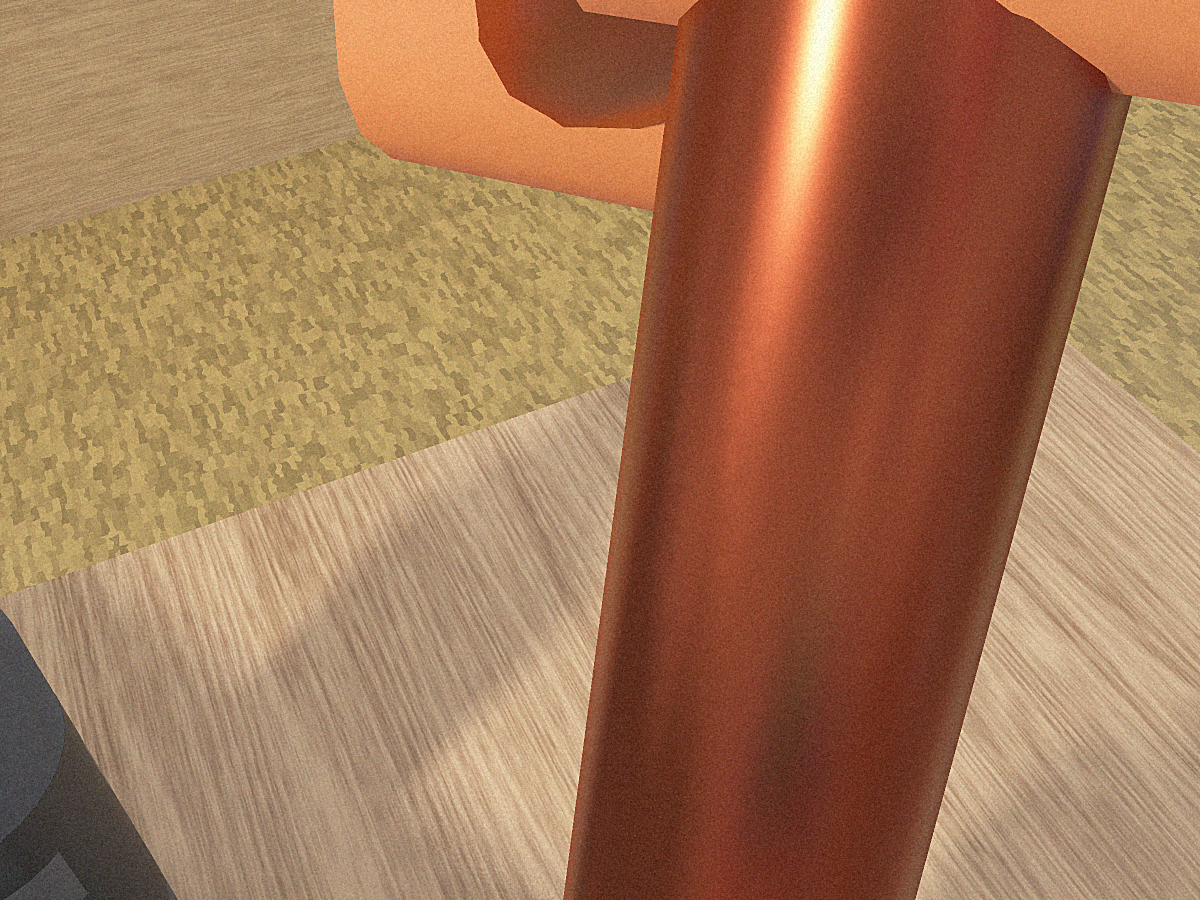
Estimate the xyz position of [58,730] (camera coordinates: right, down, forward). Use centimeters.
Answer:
(-15.9, 8.2, 37.7)

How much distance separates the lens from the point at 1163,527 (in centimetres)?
61.4

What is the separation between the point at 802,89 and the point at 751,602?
0.240 ft

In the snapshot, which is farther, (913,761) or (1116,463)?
(1116,463)

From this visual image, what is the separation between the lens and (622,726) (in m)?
0.213

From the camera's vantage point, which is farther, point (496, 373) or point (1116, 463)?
point (496, 373)

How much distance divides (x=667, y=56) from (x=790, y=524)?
100 mm

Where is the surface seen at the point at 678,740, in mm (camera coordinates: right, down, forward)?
(12, 46, 202)

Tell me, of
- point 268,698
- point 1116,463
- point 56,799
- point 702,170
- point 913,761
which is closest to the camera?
point 702,170

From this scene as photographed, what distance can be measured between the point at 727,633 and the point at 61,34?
2456 mm

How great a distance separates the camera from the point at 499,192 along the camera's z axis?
8.305ft

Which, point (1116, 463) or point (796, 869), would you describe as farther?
point (1116, 463)

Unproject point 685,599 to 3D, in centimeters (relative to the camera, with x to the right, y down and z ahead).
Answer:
(1.3, 2.3, 19.5)

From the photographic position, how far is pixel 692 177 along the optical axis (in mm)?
178

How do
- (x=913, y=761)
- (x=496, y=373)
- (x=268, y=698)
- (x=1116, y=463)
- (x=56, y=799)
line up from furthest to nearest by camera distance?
(x=496, y=373) → (x=1116, y=463) → (x=268, y=698) → (x=56, y=799) → (x=913, y=761)

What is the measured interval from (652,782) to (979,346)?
0.088 metres

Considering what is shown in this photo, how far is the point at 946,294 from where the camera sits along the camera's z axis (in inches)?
6.60

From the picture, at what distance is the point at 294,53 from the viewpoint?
253.0 centimetres

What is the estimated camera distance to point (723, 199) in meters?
0.174

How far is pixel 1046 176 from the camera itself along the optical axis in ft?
0.543

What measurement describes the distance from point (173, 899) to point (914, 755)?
355mm

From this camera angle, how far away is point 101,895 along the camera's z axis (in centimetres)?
40.5

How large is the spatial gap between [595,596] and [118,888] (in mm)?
252
